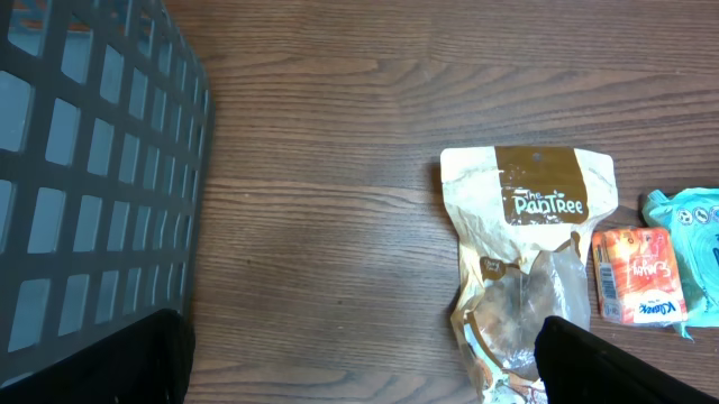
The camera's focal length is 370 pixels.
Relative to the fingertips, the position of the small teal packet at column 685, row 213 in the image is higher.
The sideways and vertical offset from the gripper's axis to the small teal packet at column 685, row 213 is 26.9 centimeters right and 6.7 centimeters down.
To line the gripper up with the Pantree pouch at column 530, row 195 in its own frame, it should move 13.1 centimeters right and 4.6 centimeters down.
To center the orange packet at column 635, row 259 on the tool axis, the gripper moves 22.1 centimeters right and 9.7 centimeters down.
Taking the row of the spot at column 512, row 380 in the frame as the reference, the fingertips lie above it.
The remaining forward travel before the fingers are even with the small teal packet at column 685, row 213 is 19.5 centimeters.
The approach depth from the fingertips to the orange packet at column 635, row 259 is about 17.1 centimeters.
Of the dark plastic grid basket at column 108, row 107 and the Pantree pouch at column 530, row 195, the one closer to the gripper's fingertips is the dark plastic grid basket.
